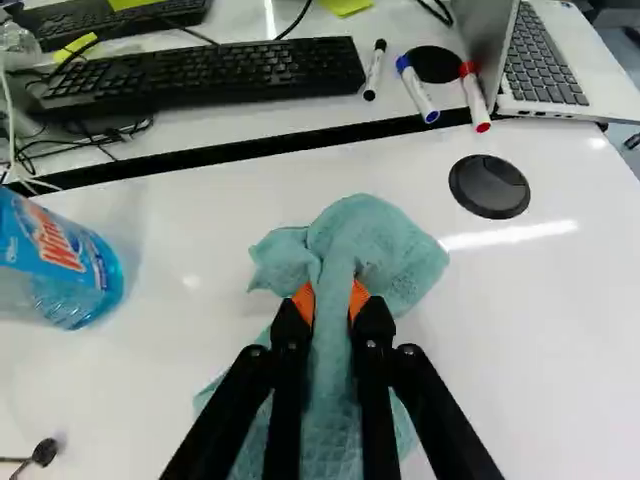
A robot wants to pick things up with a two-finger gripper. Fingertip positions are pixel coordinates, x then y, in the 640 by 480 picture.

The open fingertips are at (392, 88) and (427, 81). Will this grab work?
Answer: Yes

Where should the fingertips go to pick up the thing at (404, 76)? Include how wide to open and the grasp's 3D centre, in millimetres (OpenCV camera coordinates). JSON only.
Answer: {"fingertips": [[391, 83], [429, 90]], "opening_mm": 52, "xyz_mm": [112, -224, 328]}

